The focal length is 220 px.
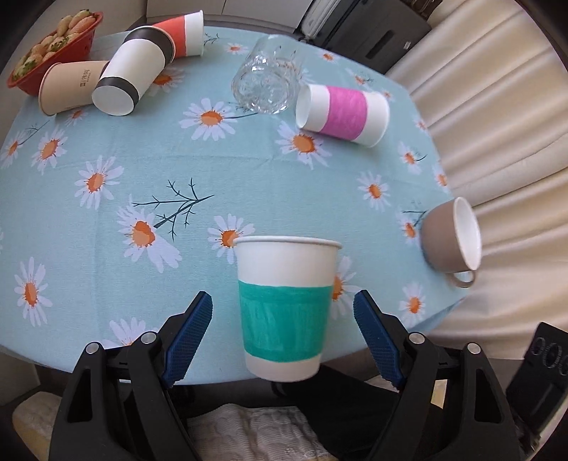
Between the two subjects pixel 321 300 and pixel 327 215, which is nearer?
pixel 321 300

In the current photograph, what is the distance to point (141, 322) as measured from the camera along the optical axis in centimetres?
13.5

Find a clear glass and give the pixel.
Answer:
[266,81]

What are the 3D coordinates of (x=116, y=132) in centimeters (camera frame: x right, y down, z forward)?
(-17.1, -10.7, 15.4)

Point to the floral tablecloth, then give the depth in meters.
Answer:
(142, 170), 0.159 meters

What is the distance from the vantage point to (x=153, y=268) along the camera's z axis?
14.9 cm

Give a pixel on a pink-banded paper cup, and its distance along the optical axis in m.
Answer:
(342, 113), 0.194 m

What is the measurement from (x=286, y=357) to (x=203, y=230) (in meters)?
0.116

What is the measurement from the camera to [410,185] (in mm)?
286

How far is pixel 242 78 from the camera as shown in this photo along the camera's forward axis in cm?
17.3

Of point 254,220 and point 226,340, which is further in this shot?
point 254,220

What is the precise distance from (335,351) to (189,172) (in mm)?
215

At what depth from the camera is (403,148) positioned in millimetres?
305

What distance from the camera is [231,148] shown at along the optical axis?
0.195 m

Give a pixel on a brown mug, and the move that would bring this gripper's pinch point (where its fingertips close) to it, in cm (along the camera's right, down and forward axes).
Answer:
(451, 241), offset (19.7, -3.0, 7.5)

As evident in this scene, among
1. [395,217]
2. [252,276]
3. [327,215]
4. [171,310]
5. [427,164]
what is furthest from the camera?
[427,164]

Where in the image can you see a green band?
(285, 308)

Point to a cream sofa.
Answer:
(497, 124)

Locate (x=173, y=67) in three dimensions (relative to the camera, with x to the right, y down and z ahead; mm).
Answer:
(-143, -218, 191)

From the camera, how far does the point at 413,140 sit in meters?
0.328

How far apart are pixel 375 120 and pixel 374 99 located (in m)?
0.027

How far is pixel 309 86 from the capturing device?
7.29 inches

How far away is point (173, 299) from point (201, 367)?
60 mm
